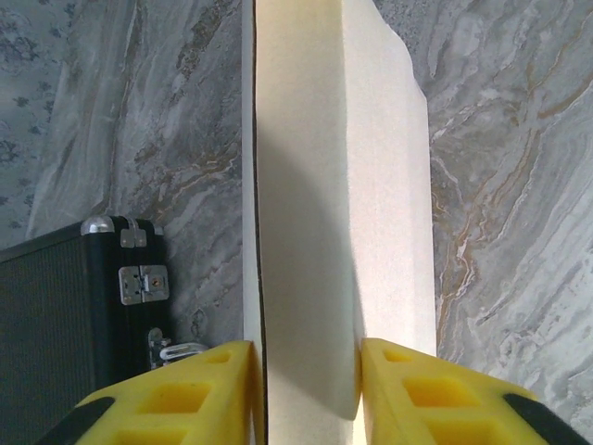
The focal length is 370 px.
Operator: Distance of the box at <343, 185> from the gripper fingertips? Round it.
Robot: That's about 5 cm.
